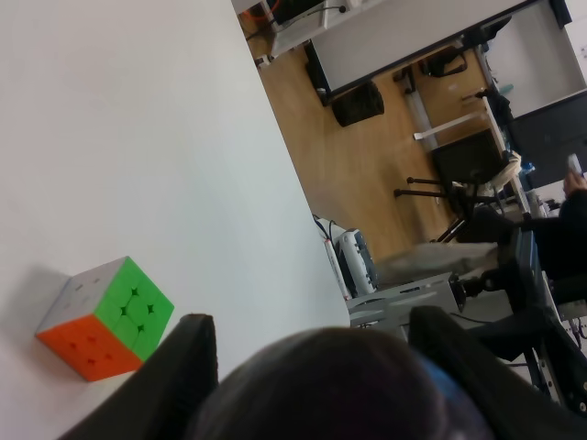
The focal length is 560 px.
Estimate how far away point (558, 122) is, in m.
4.676
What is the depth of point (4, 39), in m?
0.423
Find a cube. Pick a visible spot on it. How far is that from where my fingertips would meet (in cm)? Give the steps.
Where the fingertips would meet: pixel (313, 351), depth ≈ 12.0 cm
Cube: pixel (106, 320), depth ≈ 34.9 cm
Ahead = object depth − fingertip depth = 34.9 − 12.0 = 22.9 cm
Right of the fingertips ≈ -12.1 cm
Down from the fingertips ≈ 3.3 cm
Distance = √(ahead² + right² + down²) = √(22.9² + (-12.1)² + 3.3²) = 26.1 cm
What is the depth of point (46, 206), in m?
0.407
